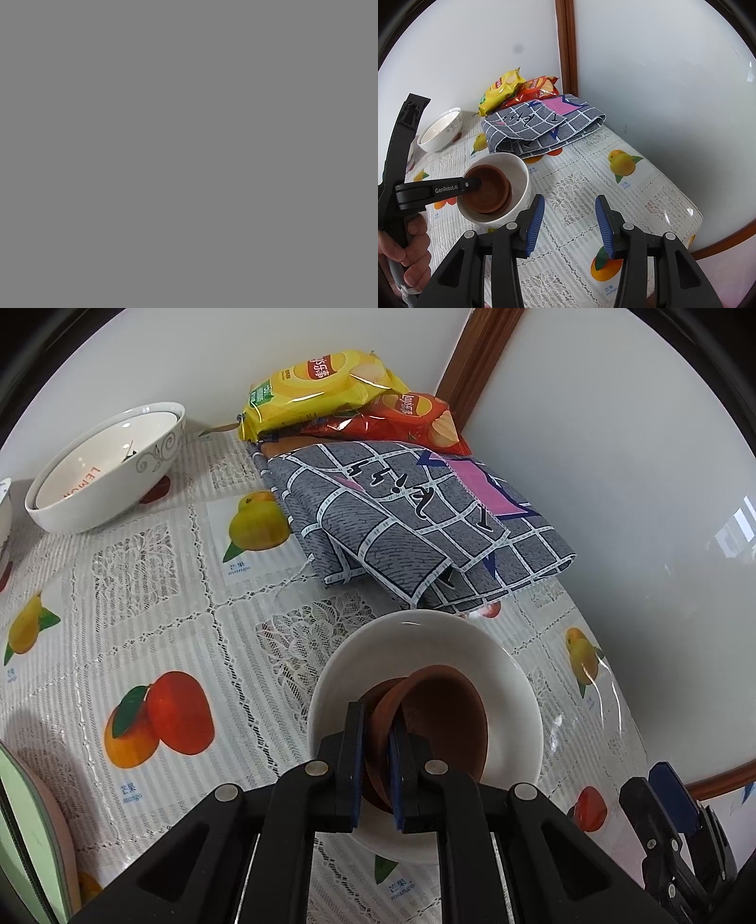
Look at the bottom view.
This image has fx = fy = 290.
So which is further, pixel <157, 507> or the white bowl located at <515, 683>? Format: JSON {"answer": "pixel <157, 507>"}
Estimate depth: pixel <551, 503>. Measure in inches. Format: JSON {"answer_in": 14.4}
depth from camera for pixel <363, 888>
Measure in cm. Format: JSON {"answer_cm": 12.4}
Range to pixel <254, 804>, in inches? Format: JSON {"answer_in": 2.6}
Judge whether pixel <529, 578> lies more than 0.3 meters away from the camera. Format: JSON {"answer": false}
